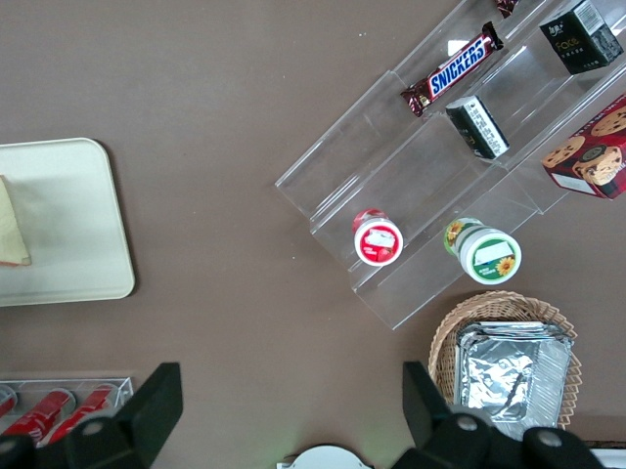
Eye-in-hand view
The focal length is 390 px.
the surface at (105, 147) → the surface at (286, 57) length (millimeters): 300
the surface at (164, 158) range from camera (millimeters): 587
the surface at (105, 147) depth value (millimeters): 583
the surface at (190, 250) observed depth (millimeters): 622
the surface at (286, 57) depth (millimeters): 543
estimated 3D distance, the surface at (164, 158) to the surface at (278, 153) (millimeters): 172
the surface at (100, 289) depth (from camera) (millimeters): 641
